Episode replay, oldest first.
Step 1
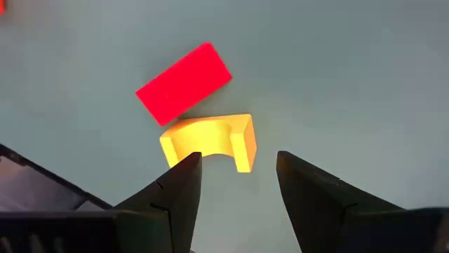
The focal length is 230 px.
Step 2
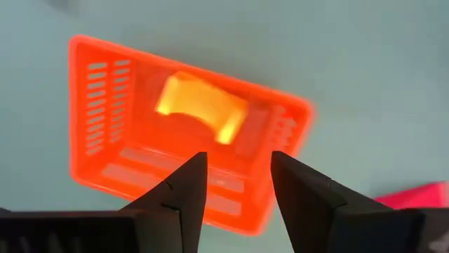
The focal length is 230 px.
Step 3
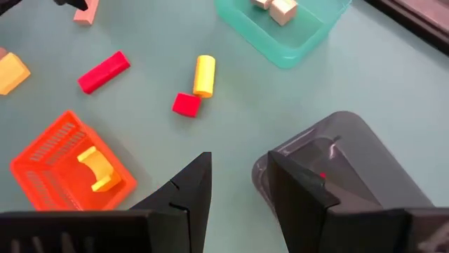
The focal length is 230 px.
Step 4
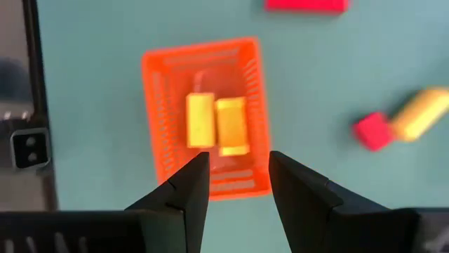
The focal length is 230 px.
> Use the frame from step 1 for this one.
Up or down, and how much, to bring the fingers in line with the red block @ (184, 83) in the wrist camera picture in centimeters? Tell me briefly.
Roughly 2.9 cm up.
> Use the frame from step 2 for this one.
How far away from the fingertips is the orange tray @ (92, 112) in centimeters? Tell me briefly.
Distance is 13.0 cm.
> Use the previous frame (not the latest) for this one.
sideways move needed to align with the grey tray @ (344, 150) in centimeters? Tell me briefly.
I'd say 15.6 cm to the right.
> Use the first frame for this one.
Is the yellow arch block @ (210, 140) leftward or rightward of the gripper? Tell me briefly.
The answer is left.
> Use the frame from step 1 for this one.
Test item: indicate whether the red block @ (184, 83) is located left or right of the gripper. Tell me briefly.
I'm going with left.
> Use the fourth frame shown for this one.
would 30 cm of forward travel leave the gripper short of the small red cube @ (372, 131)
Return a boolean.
False
